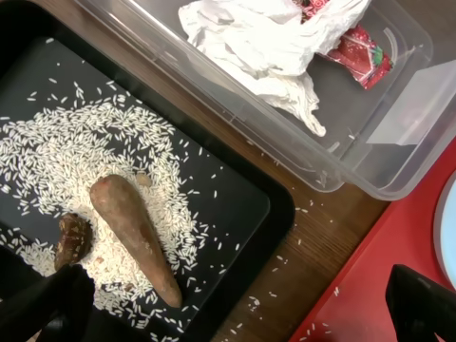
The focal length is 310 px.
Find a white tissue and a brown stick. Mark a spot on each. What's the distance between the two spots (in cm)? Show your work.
White tissue: pixel (249, 33), depth ≈ 25.2 cm
Brown stick: pixel (118, 203), depth ≈ 23.2 cm
Difference in the image plane ≈ 17.0 cm
Depth difference = 25.2 - 23.2 = 2.0 cm
Distance = √(difference in the image plane² + depth difference²) = √(17.0² + 2.0²) = 17.1 cm
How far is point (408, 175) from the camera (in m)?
0.192
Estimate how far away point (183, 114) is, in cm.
26.4
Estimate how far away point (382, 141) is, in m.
0.246
